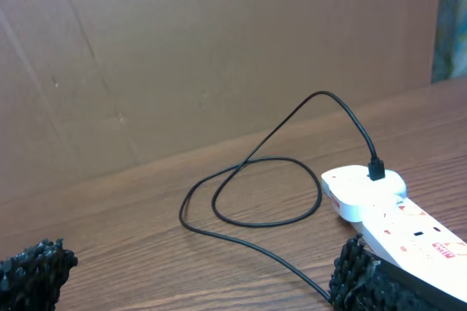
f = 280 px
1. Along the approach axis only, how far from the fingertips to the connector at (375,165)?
7.5 inches
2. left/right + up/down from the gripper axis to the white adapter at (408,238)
right by 7.4 inches and down by 4.1 inches
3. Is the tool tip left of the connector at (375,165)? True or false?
true
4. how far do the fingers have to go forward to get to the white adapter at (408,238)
5.1 inches
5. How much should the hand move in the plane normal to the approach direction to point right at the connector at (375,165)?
right by 7.1 inches and down by 2.4 inches
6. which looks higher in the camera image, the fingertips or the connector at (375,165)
the connector at (375,165)
